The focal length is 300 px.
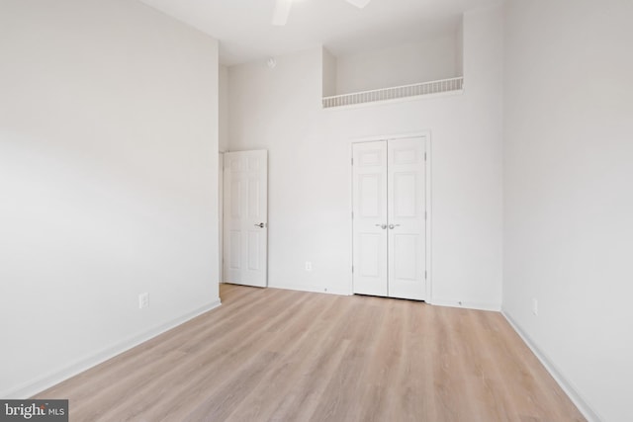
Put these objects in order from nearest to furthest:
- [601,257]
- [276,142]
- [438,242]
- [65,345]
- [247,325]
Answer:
[601,257]
[65,345]
[247,325]
[438,242]
[276,142]

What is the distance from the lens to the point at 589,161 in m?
1.79

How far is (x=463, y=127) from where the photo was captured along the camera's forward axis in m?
3.63

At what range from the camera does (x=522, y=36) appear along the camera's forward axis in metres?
2.88

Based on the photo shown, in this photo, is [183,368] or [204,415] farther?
[183,368]

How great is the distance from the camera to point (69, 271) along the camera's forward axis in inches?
90.0

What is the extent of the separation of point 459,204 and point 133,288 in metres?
3.61

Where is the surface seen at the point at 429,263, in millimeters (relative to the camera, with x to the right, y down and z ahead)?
(1423, 658, 3805)

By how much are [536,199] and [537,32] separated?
140 centimetres

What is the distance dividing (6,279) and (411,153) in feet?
12.9

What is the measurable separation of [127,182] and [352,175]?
8.69ft

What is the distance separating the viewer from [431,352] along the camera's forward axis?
258 centimetres

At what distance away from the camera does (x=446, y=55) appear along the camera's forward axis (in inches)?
164

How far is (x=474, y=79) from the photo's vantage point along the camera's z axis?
3.57 m

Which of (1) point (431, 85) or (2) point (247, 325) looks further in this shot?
(1) point (431, 85)

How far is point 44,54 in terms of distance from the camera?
84.7 inches

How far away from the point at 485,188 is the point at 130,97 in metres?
3.84

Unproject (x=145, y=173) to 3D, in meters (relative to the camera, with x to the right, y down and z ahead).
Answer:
(-1.64, -0.36, 2.91)

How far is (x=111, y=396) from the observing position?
200 centimetres

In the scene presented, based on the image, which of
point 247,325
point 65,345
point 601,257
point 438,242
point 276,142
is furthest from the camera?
point 276,142

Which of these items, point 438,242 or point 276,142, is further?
point 276,142

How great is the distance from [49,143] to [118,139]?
54 centimetres

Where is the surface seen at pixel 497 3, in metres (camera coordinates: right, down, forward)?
(2.03, -2.33, 3.40)
